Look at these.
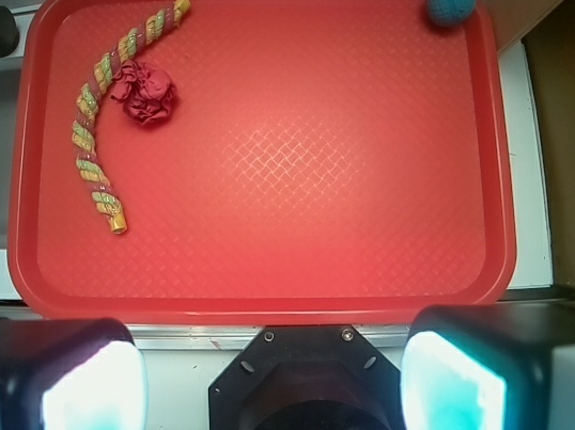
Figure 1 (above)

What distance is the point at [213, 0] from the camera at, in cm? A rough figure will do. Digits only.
30
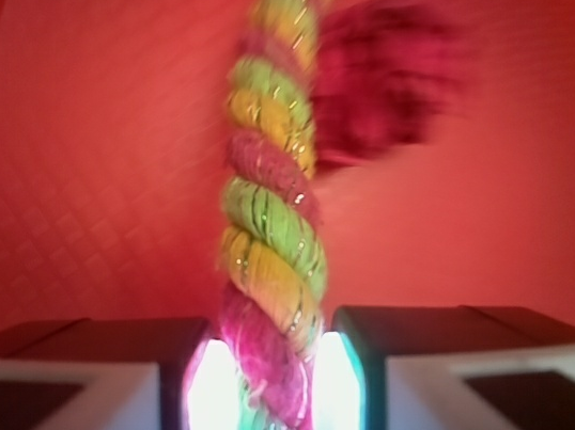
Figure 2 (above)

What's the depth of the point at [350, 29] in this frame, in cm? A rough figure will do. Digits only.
12
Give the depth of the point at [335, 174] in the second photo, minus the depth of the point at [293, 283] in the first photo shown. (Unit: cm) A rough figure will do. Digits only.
-16
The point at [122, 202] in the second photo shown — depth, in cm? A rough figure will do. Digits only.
11
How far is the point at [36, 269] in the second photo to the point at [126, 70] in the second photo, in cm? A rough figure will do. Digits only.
7
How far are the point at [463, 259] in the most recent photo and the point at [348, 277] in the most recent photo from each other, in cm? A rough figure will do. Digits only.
5
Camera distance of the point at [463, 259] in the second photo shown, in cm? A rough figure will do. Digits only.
14
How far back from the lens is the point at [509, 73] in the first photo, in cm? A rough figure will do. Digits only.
31
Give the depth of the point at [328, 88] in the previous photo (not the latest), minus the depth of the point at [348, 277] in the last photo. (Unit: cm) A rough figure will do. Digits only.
17
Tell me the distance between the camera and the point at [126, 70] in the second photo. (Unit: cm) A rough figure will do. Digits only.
11
